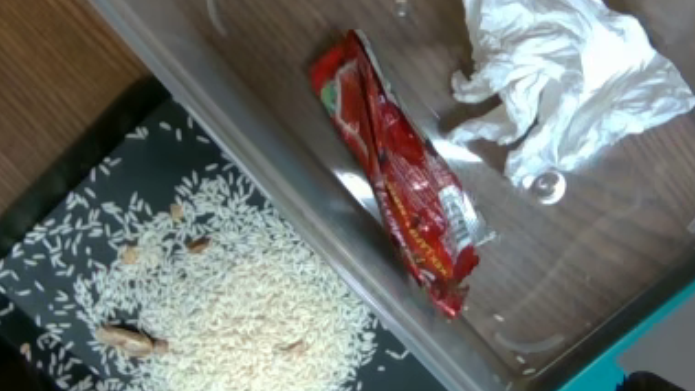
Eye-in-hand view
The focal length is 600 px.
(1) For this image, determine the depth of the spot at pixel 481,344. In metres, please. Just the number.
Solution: 0.330
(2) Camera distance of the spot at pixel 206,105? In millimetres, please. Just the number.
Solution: 196
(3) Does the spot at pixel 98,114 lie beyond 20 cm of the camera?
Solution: yes
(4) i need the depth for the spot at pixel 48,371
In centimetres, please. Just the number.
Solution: 31.3
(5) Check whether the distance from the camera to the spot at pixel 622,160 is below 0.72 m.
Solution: yes
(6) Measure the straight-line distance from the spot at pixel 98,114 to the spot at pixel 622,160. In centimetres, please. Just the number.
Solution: 27.0
